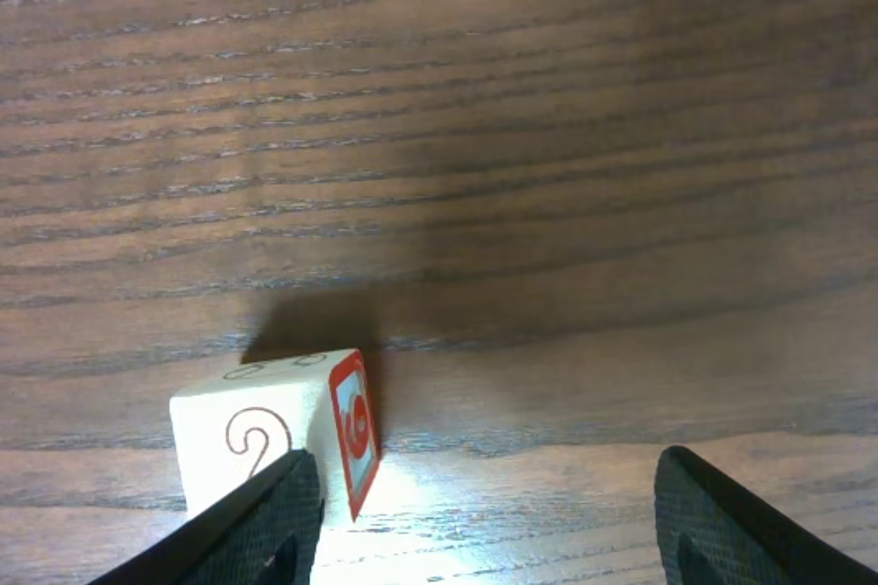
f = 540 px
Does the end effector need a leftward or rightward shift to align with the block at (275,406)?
left

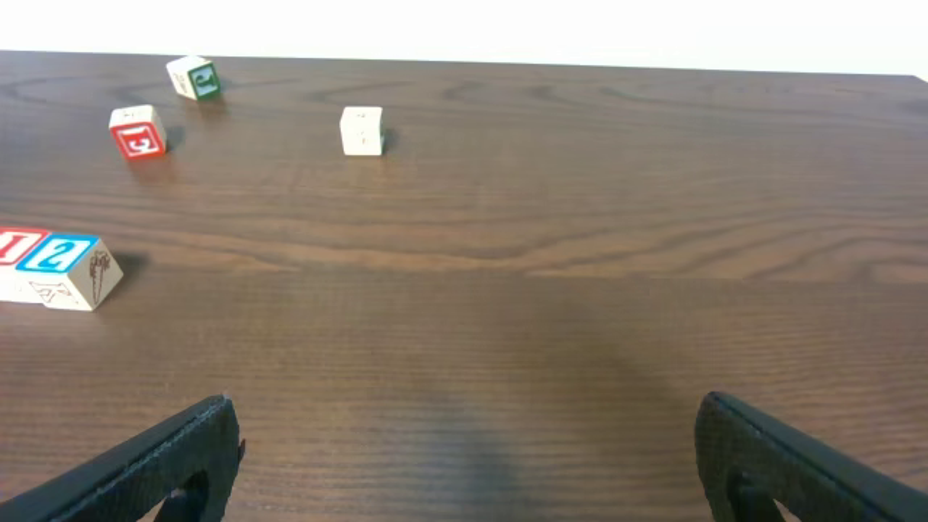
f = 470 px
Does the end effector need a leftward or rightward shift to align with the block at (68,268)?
left

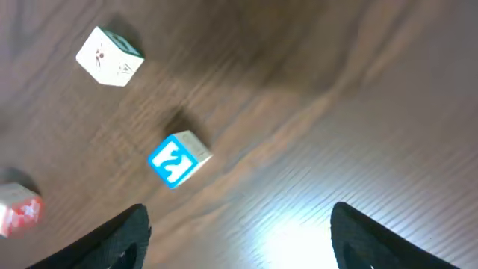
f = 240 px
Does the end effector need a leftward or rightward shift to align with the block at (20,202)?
left

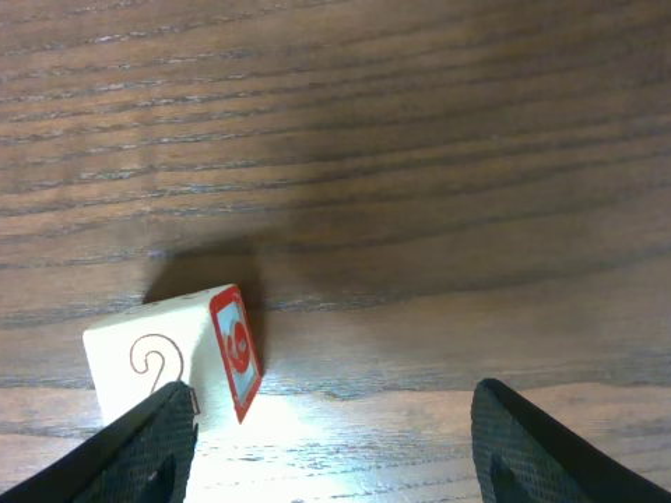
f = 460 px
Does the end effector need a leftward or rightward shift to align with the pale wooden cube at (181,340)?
left

